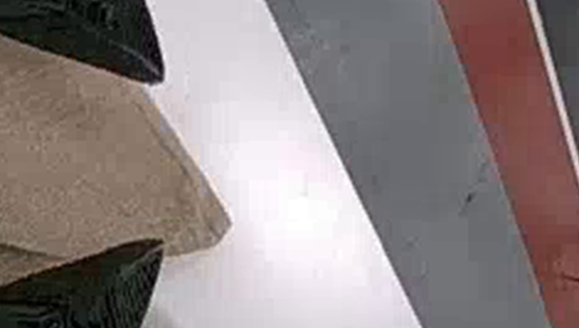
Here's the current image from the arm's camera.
From the lens, pixel (218, 75) is about 0.38 metres away.
From the lens, pixel (501, 28) is about 2.43 metres away.
From the lens, pixel (70, 99) is about 0.30 metres away.
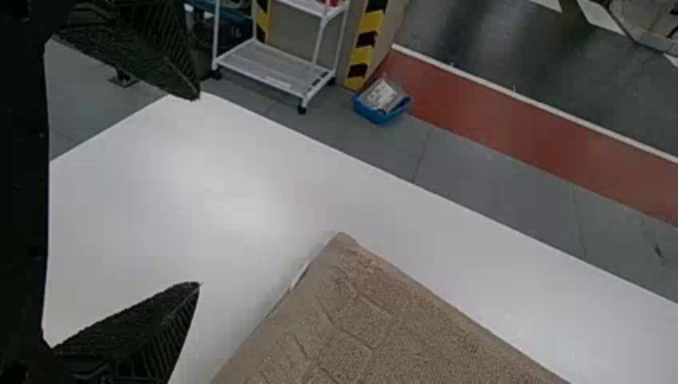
From the lens, pixel (450, 232) is about 0.33 metres away.
From the lens, pixel (635, 72) is about 3.85 metres away.
From the lens, pixel (562, 132) is about 2.37 metres away.
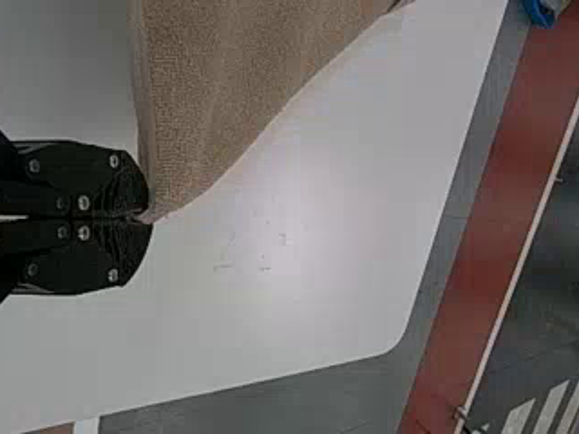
From the lens, pixel (541, 149) is about 2.43 metres away.
From the lens, pixel (167, 322) is about 0.34 metres away.
From the lens, pixel (494, 185) is about 2.23 metres away.
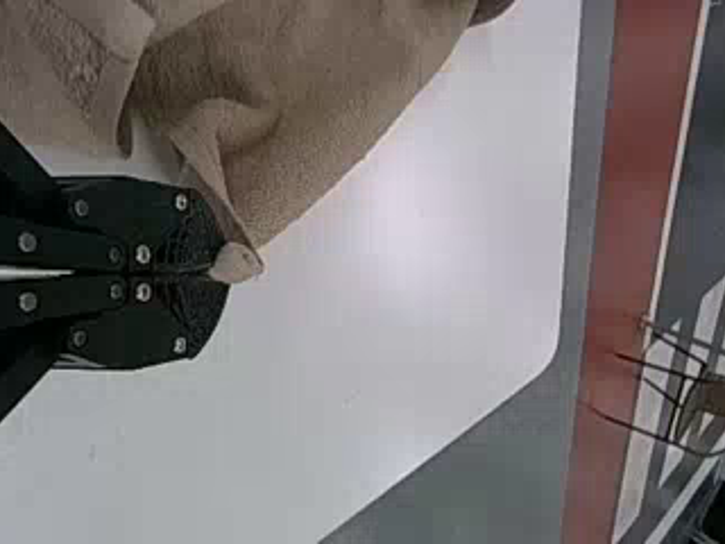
From the lens, pixel (139, 105) is about 0.26 metres away.
From the lens, pixel (556, 155) is about 0.51 metres away.
From the lens, pixel (549, 295) is about 0.58 metres away.
